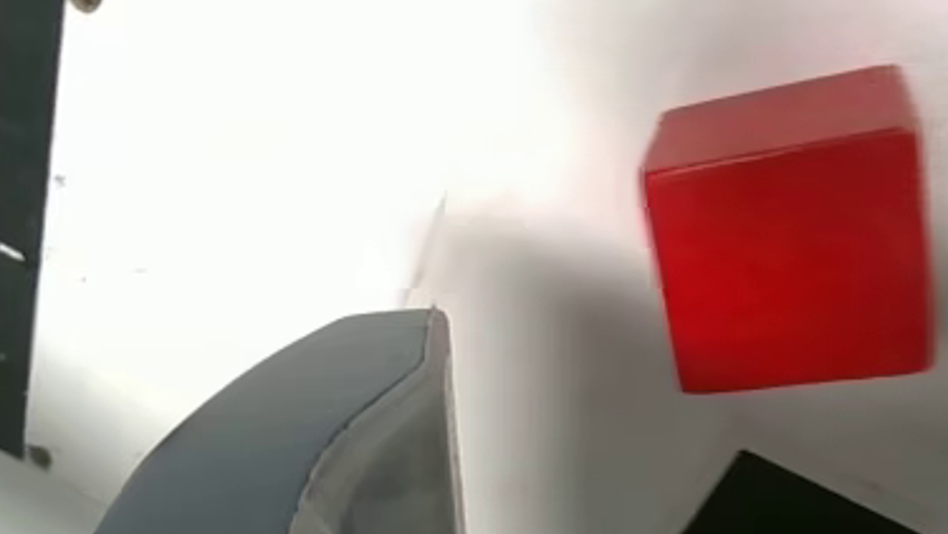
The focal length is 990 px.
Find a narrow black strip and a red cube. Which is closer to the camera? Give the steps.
Narrow black strip: pixel (18, 186), depth ≈ 23.6 cm
Red cube: pixel (792, 226), depth ≈ 14.6 cm
Compare the depths: 14.6 < 23.6
Closer: red cube
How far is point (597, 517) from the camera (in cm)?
23.6
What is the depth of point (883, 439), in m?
0.204
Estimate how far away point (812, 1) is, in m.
0.166
